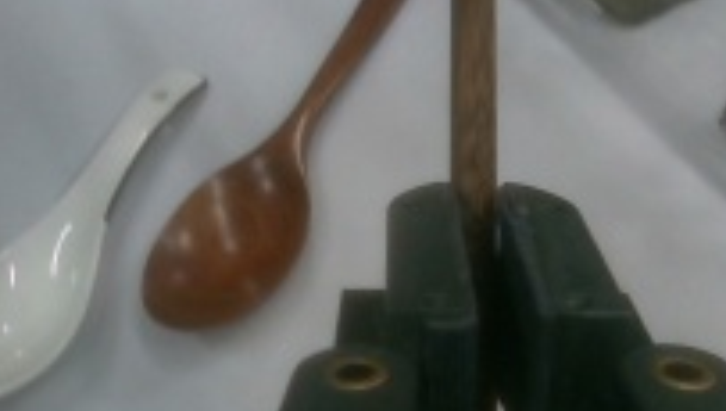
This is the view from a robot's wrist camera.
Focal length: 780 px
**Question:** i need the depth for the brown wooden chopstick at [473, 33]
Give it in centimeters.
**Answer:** Somewhere near 8.9 cm.

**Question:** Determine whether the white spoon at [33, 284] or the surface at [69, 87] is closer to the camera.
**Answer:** Pretty sure it's the white spoon at [33, 284].

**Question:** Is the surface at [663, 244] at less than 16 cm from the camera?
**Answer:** Nope.

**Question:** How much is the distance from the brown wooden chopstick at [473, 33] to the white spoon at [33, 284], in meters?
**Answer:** They're about 0.180 m apart.

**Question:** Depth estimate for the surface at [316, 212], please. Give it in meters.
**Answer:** I'd estimate 0.250 m.

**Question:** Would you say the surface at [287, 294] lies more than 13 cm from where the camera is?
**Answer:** Yep.

